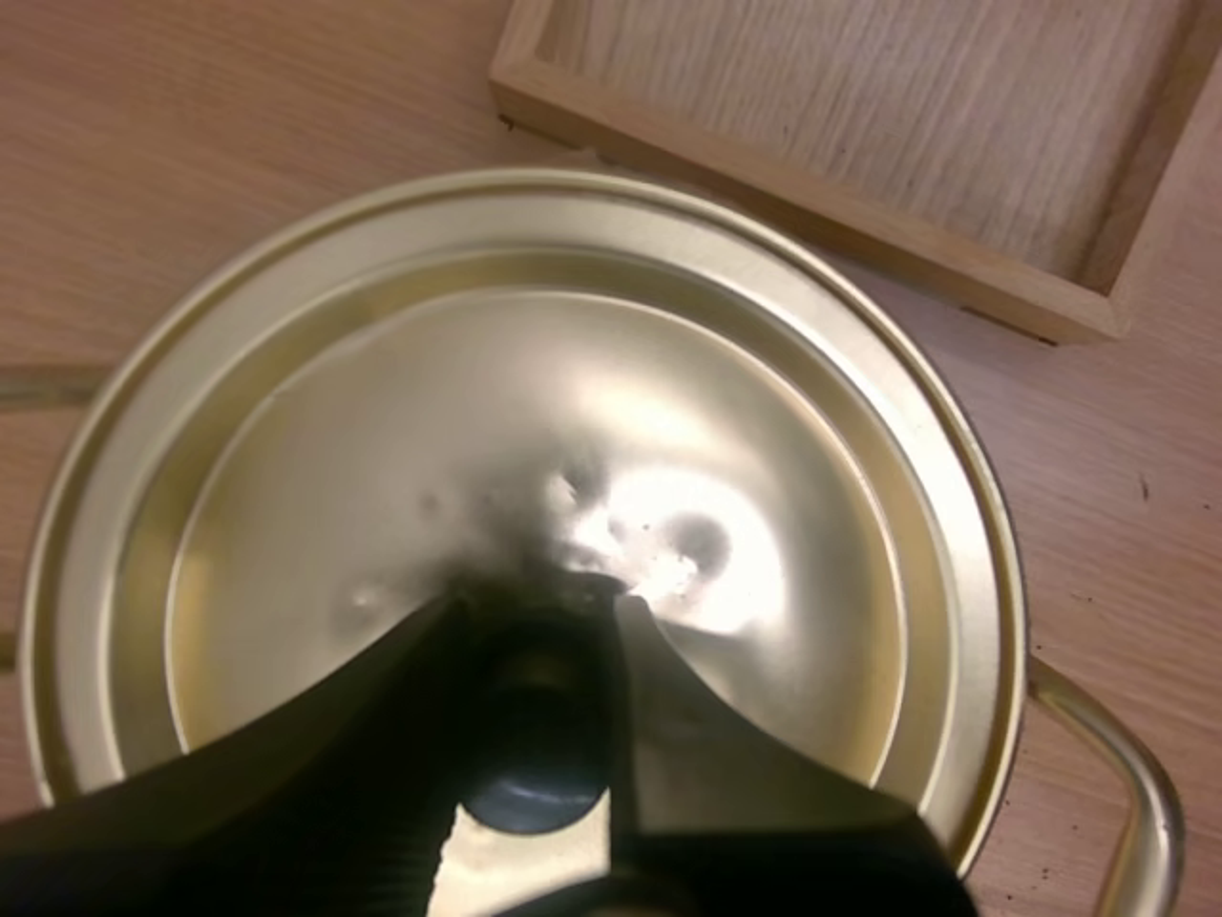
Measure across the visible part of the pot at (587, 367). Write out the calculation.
Physical size ≈ 16.0 cm
Edges: (64, 461), (1019, 560)
Size in the image = √((1019 - 64)² + (560 - 461)²) = 960 px
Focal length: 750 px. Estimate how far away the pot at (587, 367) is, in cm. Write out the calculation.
Distance = focal length · physical size / size in the image = 750 · 16.0 / 960 = 12.5 cm
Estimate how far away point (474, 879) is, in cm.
13.1
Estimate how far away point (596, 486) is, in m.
0.13
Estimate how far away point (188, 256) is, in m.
0.18
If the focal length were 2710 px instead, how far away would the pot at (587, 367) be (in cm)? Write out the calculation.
Distance = focal length · physical size / size in the image = 2710 · 16.0 / 960 = 45.2 cm
